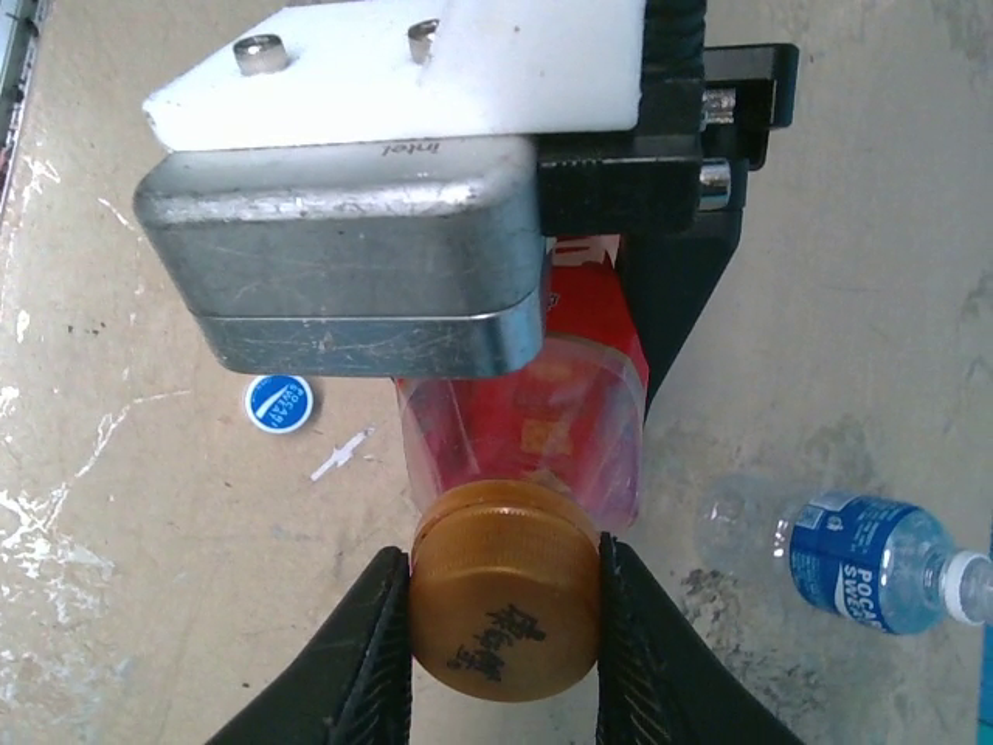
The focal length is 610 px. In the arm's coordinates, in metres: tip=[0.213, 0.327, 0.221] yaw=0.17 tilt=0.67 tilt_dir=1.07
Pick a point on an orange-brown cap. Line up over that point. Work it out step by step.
Orange-brown cap: at (505, 575)
Where the gripper would land: (506, 576)
Error right in the picture ~ -0.008 m
Error up in the picture ~ 0.006 m
Picture right, in the arm's axes = (cos(yaw), sin(yaw)) = (cos(0.17), sin(0.17)) = (0.986, 0.169)
Picture up, in the arm's axes = (-sin(yaw), cos(yaw)) = (-0.169, 0.986)
Move = error right * picture right + error up * picture up = -0.008 * (0.986, 0.169) + 0.006 * (-0.169, 0.986) = (-0.009, 0.005) m
Target = tip + move = (0.213, 0.327) + (-0.009, 0.005) = (0.204, 0.332) m
Length of the move = sqrt((-0.009)**2 + 0.005**2) = 0.010 m
Lined up to begin with (within 0.02 m)? 0.010 < 0.02, so yes
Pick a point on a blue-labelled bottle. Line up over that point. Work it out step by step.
Blue-labelled bottle: at (871, 559)
Where the gripper would land: (506, 576)
Error right in the picture ~ 0.234 m
Error up in the picture ~ -0.052 m (as if seen from straight overhead; perspective puts the point's pixel above the landing spot)
Picture right, in the arm's axes = (cos(yaw), sin(yaw)) = (cos(0.17), sin(0.17)) = (0.986, 0.169)
Picture up, in the arm's axes = (-sin(yaw), cos(yaw)) = (-0.169, 0.986)
Move = error right * picture right + error up * picture up = 0.234 * (0.986, 0.169) + (-0.052) * (-0.169, 0.986) = (0.240, -0.012) m
Target = tip + move = (0.213, 0.327) + (0.240, -0.012) = (0.453, 0.315) m
Length of the move = sqrt(0.240**2 + (-0.012)**2) = 0.240 m
Lined up to begin with (within 0.02 m)? 0.240 >= 0.02, so no
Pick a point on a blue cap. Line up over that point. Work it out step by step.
Blue cap: at (276, 399)
Where the gripper would land: (506, 576)
Error right in the picture ~ -0.016 m
Error up in the picture ~ 0.024 m
Picture right, in the arm's axes = (cos(yaw), sin(yaw)) = (cos(0.17), sin(0.17)) = (0.986, 0.169)
Picture up, in the arm's axes = (-sin(yaw), cos(yaw)) = (-0.169, 0.986)
Move = error right * picture right + error up * picture up = -0.016 * (0.986, 0.169) + 0.024 * (-0.169, 0.986) = (-0.020, 0.021) m
Target = tip + move = (0.213, 0.327) + (-0.020, 0.021) = (0.193, 0.348) m
Length of the move = sqrt((-0.020)**2 + 0.021**2) = 0.029 m
Lined up to begin with (within 0.02 m)? 0.029 >= 0.02, so no
